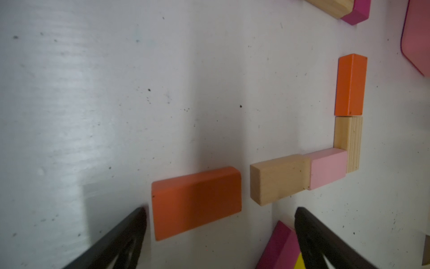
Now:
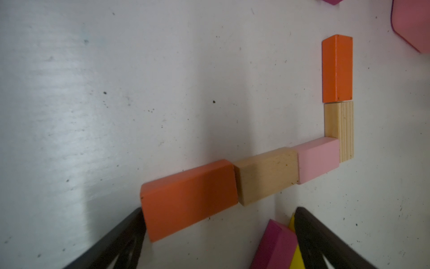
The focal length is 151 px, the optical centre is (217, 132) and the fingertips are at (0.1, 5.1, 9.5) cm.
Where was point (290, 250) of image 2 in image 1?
[295, 253]
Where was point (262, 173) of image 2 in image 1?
[279, 176]
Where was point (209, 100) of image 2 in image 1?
[237, 104]
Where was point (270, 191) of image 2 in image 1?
[284, 194]
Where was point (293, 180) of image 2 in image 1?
[305, 186]
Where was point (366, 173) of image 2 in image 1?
[366, 185]
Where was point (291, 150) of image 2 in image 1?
[305, 157]
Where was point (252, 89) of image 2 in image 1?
[274, 97]
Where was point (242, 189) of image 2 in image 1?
[261, 190]
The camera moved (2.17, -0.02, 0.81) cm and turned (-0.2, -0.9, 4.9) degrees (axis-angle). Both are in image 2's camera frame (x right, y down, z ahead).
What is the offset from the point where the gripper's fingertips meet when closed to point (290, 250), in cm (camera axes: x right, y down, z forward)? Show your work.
Same point in image 1: (295, 253)
Lens distortion: small
With the camera's turn undone = (295, 253) rotated by (0.2, 0.9, -4.9) degrees = (308, 246)
Shift in x = 308 − 290 = 18 px
Pixels from centre = 308 − 217 = 91 px
Depth = (focal length × move right − pixels from centre × move ahead) ÷ shift = (151 × 2.17 − 91 × 0.81) ÷ 18 = (327.67 − 73.71) ÷ 18 = 253.96 ÷ 18 = 14.1 cm
Right of the camera ≈ 6.8 cm
Down from the camera ≈ 10.3 cm
From the fingertips = (right, down, depth) − fingertips = (6.8, 10.3, 14.1) − (0.1, 5.1, 9.5) = (6.7, 5.2, 4.6) cm
Between the fingers? no
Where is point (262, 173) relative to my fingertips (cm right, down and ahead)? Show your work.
Same point in image 1: (279, 176)
Lens distortion: small
With the camera's turn undone = (279, 176) rotated by (0.2, 0.9, -4.9) degrees = (285, 170)
Shift in x = 285 − 262 = 23 px
Pixels from centre = 285 − 217 = 68 px
Depth = (focal length × move right − pixels from centre × move ahead) ÷ shift = (151 × 2.17 − 68 × 0.81) ÷ 23 = (327.67 − 55.08) ÷ 23 = 272.59 ÷ 23 = 11.9 cm
Right of the camera ≈ 3.5 cm
Down from the camera ≈ 3.0 cm
From the fingertips = (right, down, depth) − fingertips = (3.5, 3.0, 11.9) − (0.1, 5.1, 9.5) = (3.4, -2.1, 2.4) cm
Between the fingers? no
